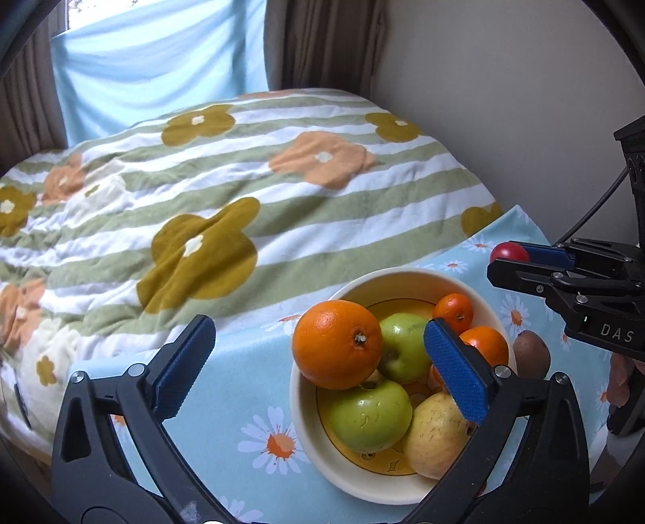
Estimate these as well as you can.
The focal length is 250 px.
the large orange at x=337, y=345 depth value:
0.13 metres
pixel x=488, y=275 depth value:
0.13 metres
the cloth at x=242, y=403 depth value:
0.16 metres
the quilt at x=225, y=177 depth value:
0.57 metres
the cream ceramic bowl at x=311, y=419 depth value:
0.14 metres
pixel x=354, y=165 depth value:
0.64 metres
